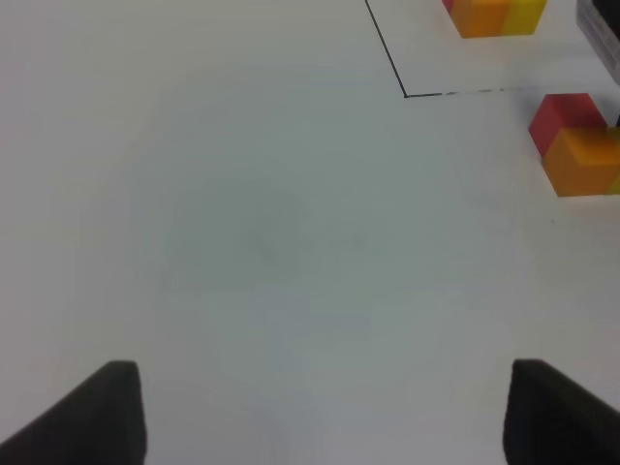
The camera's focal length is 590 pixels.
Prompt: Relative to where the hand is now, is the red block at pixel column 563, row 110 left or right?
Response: I'm going with right.

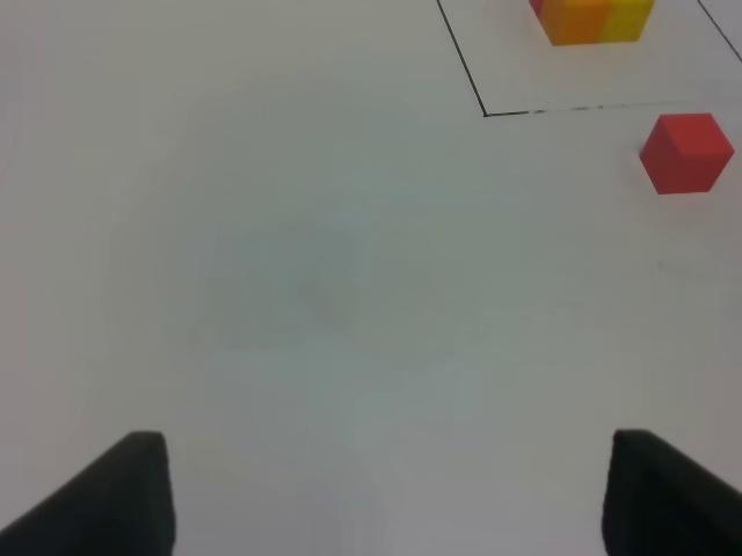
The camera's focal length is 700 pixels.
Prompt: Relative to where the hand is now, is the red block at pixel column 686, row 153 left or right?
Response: I'm going with right.

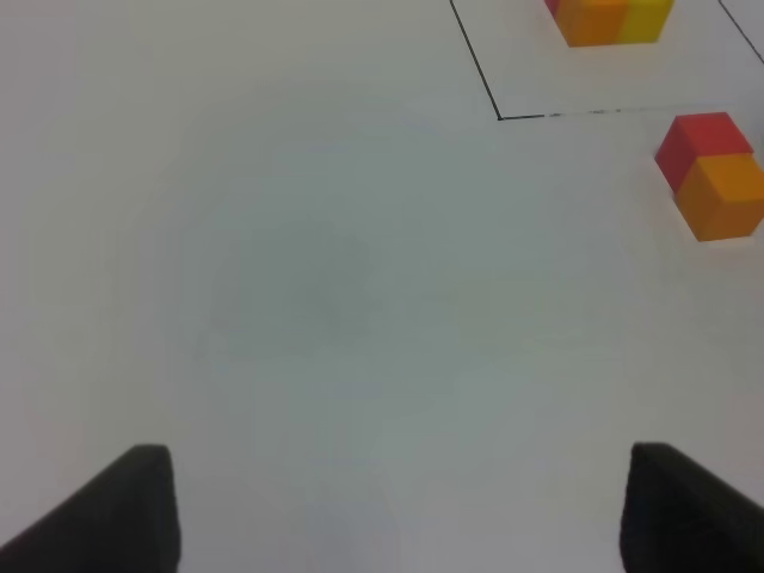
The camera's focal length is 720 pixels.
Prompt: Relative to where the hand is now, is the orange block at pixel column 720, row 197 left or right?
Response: I'm going with right.

